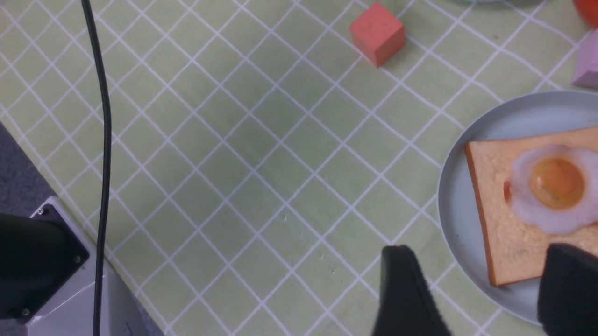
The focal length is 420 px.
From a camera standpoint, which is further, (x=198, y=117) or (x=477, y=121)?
(x=198, y=117)

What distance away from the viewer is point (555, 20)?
1.252 feet

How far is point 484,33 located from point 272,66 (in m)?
0.207

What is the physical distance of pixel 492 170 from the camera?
34.6 cm

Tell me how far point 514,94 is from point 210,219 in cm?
30.3

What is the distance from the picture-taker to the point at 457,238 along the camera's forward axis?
1.165 feet

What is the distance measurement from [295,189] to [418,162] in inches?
4.59

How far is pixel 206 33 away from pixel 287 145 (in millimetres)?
167

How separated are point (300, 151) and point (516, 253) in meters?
0.205

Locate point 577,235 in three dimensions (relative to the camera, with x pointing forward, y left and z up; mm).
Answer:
(320, -203, -45)

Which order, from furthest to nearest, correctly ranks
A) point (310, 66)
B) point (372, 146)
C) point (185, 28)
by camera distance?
1. point (185, 28)
2. point (310, 66)
3. point (372, 146)

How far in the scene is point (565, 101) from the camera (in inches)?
13.89

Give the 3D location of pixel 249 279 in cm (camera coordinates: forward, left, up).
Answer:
(39.3, 5.4, -9.6)

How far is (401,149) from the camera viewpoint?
0.388 metres

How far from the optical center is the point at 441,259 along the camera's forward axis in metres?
0.358

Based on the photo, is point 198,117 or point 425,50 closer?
point 425,50

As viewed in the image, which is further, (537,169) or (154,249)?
(154,249)

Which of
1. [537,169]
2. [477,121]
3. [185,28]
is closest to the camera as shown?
[537,169]

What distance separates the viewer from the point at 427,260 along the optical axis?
0.360 m

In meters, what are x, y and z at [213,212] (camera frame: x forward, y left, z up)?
(0.418, 0.093, -0.036)

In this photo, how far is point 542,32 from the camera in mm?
382

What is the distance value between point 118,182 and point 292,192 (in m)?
0.192

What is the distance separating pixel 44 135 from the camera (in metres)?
0.488
